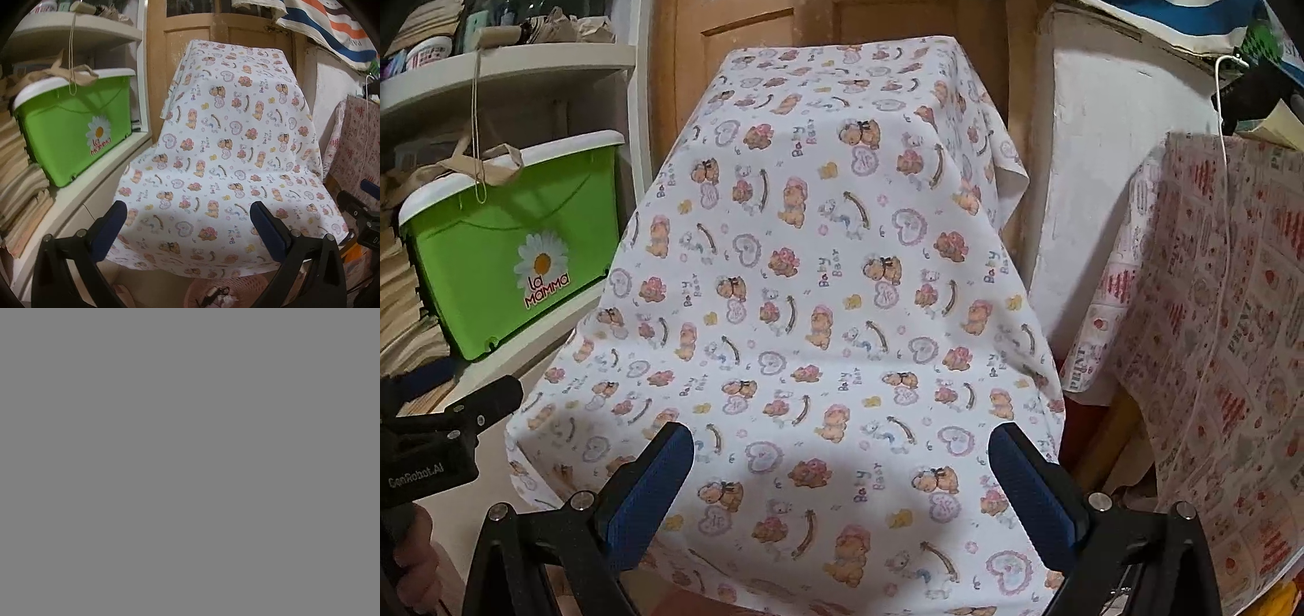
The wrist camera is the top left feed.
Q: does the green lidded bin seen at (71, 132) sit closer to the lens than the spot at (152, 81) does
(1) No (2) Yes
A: (2) Yes
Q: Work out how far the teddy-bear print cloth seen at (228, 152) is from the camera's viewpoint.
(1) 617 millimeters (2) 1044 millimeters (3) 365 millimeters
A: (3) 365 millimeters
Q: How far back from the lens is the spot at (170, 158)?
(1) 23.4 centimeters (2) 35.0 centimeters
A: (2) 35.0 centimeters
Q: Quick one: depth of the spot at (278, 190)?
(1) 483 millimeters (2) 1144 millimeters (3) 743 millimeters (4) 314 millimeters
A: (4) 314 millimeters
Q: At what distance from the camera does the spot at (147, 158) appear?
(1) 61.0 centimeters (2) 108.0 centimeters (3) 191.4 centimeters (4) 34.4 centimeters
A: (4) 34.4 centimeters
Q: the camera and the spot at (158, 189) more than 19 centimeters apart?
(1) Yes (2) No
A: (1) Yes
